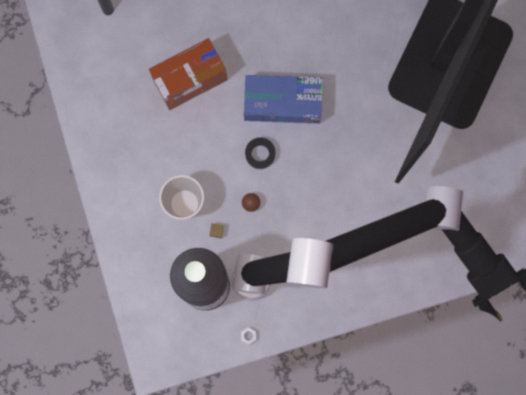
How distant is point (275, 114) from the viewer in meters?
1.852

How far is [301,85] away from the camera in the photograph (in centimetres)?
186.0

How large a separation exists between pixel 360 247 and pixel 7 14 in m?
1.649

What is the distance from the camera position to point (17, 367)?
103.03 inches

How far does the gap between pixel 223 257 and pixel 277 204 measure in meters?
0.137

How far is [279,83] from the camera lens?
186.1 cm

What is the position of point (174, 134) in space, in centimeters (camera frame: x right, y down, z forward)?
(-16.1, -11.4, 189.7)

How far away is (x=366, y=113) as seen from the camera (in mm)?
1904

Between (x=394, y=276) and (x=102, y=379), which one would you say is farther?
(x=102, y=379)

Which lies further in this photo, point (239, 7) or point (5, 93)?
point (5, 93)

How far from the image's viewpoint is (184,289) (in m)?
1.595

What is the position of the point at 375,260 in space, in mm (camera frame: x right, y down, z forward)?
(200, 112, 1863)

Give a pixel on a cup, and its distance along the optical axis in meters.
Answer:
[181,197], 1.875 meters

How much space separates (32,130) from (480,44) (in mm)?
1280

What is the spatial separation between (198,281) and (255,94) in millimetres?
445

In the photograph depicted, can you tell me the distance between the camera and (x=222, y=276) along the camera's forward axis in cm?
161.5

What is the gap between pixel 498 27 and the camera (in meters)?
1.919

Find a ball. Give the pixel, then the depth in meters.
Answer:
(251, 202), 1.844 meters

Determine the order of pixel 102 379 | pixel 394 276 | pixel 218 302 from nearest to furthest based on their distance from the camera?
1. pixel 218 302
2. pixel 394 276
3. pixel 102 379
